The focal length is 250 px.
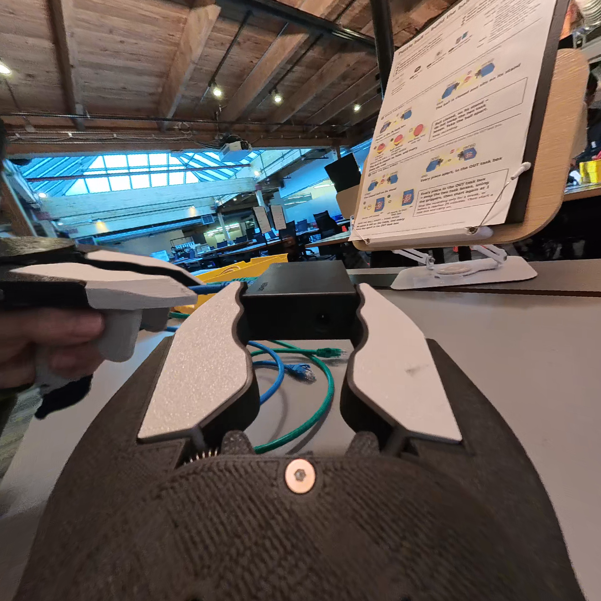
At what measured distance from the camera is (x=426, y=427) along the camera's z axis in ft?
0.207

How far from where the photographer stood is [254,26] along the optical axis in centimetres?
330.3

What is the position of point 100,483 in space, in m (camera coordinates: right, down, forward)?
(-0.041, 0.038, 0.052)

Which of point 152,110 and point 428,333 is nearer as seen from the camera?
point 428,333

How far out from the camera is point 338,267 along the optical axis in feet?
0.510

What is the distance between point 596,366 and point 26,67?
5229mm

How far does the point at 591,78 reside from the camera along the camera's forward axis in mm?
1140

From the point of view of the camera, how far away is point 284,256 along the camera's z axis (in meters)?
0.710

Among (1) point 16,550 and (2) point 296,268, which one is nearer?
(2) point 296,268

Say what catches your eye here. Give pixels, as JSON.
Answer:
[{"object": "yellow bin", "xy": [240, 271]}]

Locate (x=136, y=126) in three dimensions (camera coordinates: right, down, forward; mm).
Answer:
(-2895, -3055, 4438)

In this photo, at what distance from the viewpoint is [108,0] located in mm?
2526

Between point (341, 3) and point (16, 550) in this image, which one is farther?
point (341, 3)

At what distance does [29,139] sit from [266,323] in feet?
19.038

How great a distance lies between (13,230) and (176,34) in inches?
144.43

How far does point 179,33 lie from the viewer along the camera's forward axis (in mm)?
3092

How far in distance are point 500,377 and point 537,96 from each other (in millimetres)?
361

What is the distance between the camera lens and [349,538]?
43mm
